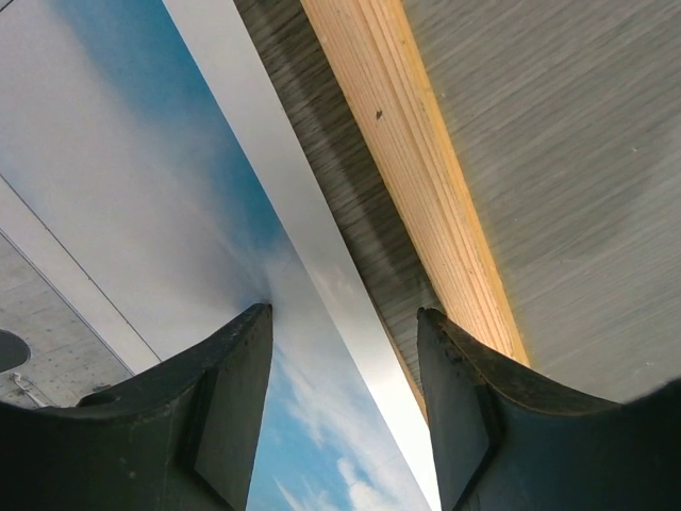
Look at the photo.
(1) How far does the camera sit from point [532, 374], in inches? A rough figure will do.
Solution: 3 inches
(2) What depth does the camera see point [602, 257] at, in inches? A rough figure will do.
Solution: 6 inches
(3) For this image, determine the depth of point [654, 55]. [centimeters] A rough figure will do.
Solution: 12 centimeters
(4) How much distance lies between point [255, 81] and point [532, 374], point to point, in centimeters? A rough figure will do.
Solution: 9 centimeters
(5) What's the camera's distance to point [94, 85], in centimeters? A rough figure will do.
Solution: 11 centimeters
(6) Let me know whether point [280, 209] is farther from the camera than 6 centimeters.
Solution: yes
